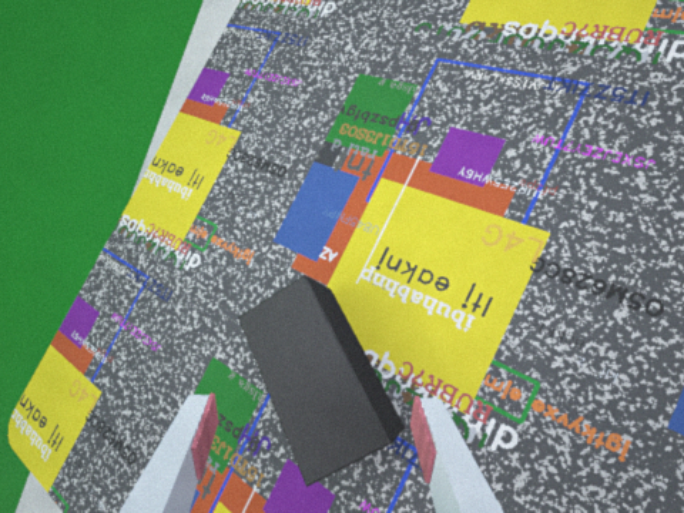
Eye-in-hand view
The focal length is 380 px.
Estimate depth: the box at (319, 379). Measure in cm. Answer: around 15.0 cm
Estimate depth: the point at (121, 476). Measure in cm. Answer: around 20.7 cm
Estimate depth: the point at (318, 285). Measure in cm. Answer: around 17.6 cm
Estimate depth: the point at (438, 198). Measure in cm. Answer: around 19.5 cm
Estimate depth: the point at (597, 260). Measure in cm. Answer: around 16.9 cm
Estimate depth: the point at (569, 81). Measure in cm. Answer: around 19.1 cm
